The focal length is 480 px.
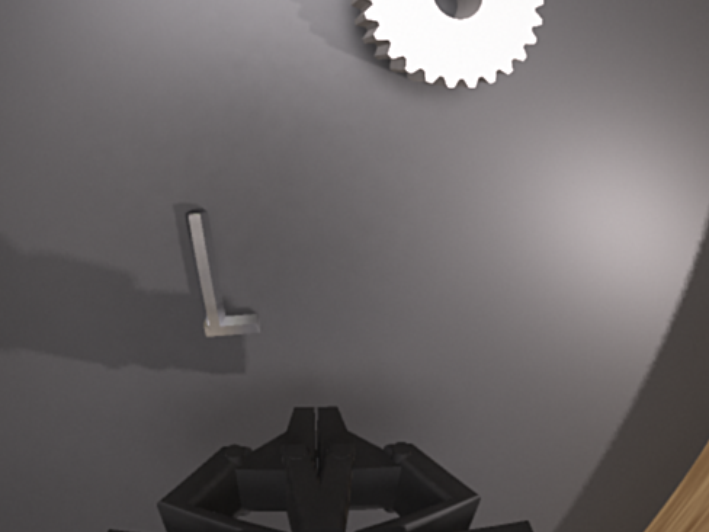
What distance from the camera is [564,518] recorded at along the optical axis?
0.730 ft

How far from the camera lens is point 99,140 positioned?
11.8 cm

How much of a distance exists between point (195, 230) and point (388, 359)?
0.254 ft

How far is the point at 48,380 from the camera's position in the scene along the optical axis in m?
0.147

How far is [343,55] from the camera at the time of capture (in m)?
0.119

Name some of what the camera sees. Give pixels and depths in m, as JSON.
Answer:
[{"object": "hex key", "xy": [212, 281], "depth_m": 0.134}]

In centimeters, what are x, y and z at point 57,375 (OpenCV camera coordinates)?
(-10.8, 4.1, 14.6)

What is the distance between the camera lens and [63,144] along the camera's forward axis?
116 millimetres

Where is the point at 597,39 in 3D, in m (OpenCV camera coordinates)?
(0.078, -0.070, 0.125)

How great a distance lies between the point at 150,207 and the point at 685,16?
0.190 meters

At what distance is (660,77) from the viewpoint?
0.132m

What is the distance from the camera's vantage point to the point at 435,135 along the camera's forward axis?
0.131 m

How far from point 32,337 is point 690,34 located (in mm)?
258

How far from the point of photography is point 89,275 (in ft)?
0.438
